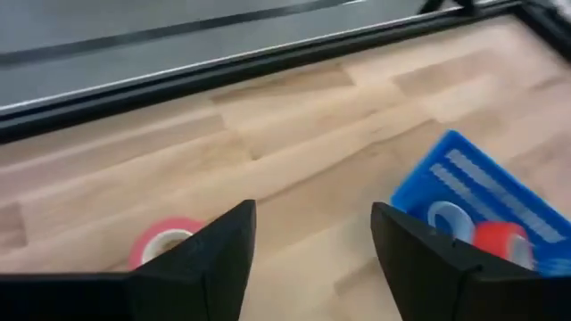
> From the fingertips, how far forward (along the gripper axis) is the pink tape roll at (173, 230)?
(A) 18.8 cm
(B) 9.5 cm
B
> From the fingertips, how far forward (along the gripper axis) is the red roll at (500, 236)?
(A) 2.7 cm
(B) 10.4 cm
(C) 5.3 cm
B
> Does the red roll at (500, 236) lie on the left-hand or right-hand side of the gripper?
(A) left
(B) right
B
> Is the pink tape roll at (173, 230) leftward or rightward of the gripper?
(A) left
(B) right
A
